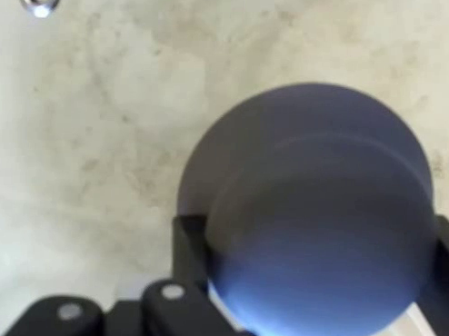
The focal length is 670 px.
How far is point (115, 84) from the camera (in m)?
0.249
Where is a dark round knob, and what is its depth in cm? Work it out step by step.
Pixel: (310, 206)
Endpoints: (257, 95), (375, 334)
Span in pixels = √((375 - 257)² + (334 - 95)²) = 267 px
Actual span ≈ 6.2 cm
Distance = focal length × actual span / span in pixels = 670 × 6.2 / 267 = 15.6 cm
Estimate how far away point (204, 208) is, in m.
0.162
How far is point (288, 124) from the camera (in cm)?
15.3
